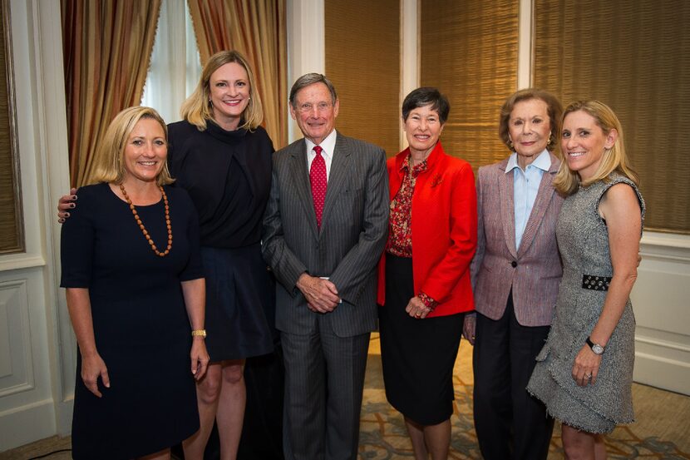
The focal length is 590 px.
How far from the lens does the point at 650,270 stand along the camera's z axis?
3748 mm

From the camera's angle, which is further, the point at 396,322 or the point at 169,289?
the point at 396,322

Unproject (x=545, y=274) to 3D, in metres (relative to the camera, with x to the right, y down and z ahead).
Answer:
(0.75, 0.16, 2.20)

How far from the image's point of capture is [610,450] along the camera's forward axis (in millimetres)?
2900

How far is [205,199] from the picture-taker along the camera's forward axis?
2266 millimetres

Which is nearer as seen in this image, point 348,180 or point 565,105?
point 348,180

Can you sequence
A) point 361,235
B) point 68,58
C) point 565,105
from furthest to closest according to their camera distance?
point 565,105
point 68,58
point 361,235

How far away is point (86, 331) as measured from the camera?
1828 mm

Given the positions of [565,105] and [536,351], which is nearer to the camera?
[536,351]

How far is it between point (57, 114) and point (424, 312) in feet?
6.93

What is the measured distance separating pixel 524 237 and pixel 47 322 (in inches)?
95.7

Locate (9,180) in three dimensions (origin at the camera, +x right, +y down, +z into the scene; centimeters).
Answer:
(-164, -24, 288)

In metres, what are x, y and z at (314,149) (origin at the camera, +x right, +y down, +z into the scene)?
(-0.12, -0.33, 2.38)

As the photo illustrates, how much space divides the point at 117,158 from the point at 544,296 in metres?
1.58

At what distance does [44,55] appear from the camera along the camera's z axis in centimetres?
293

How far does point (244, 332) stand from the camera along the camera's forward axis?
237 cm

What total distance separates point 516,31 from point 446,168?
2.48 m

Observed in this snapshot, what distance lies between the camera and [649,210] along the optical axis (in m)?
3.71

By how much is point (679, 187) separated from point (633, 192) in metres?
2.06

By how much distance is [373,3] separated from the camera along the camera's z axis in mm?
4754

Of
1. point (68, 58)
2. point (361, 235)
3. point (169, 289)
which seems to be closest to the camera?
point (169, 289)

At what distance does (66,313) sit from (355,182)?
1826mm

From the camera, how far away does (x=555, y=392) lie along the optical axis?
2006 mm
